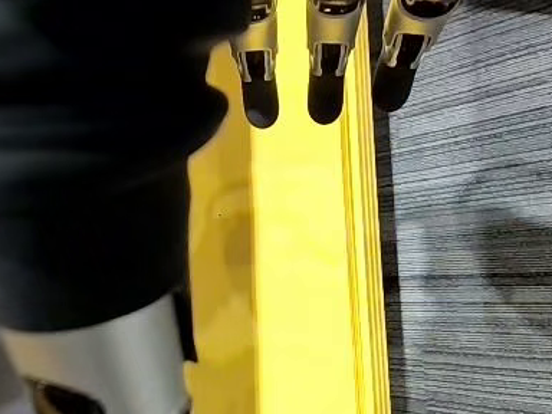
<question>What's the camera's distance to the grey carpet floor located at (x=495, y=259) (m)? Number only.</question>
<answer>0.591</answer>
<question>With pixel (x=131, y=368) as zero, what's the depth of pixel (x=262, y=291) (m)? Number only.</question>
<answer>0.471</answer>
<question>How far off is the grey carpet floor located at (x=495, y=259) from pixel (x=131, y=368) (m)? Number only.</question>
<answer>0.612</answer>
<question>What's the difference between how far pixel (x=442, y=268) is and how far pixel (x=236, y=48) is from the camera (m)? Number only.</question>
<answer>0.497</answer>
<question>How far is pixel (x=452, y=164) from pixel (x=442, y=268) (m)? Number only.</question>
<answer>0.153</answer>
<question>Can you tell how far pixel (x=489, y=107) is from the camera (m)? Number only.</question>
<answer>0.582</answer>
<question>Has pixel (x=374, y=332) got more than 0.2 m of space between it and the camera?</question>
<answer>Yes</answer>
